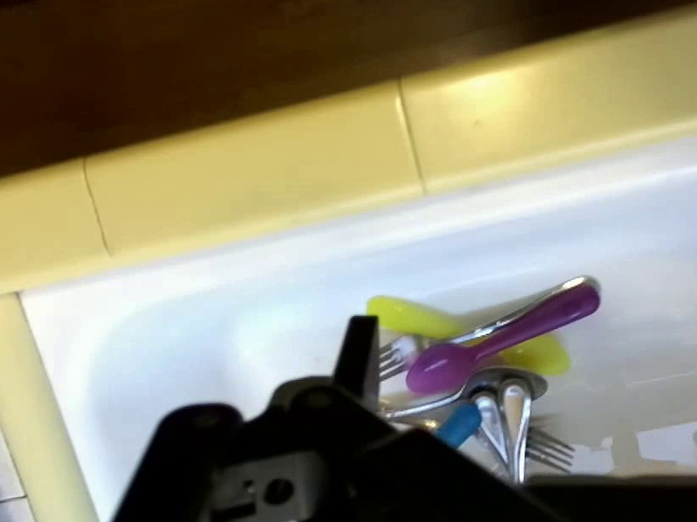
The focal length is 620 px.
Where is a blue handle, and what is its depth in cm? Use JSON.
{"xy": [460, 426], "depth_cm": 48.5}
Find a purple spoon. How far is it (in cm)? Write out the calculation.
Pixel: (445, 362)
Edge pixels: (406, 382), (599, 302)
Size in the image = sqrt((599 - 406)**2 + (382 - 302)**2) = 209 px
Actual size ~ 15.7 cm
Distance from the camera = focal length * actual size / size in the image = 620 * 15.7 / 209 = 46.6 cm
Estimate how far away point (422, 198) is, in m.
0.289
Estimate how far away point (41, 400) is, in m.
0.353
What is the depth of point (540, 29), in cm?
115.2
